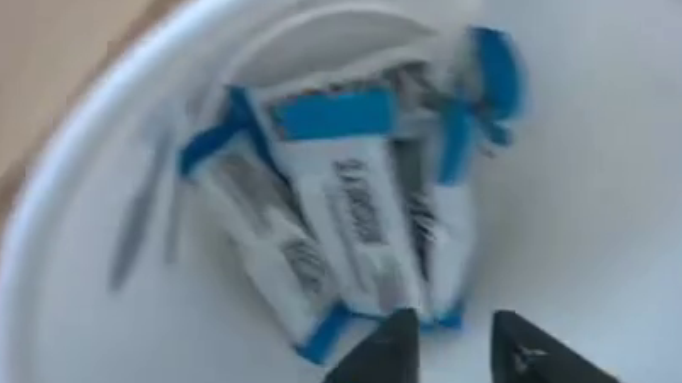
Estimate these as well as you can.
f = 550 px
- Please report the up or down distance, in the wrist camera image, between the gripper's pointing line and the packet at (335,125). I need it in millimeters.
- Up 34 mm.
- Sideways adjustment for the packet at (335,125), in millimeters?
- Left 31 mm.
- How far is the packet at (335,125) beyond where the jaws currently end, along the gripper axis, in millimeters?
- 60 mm.
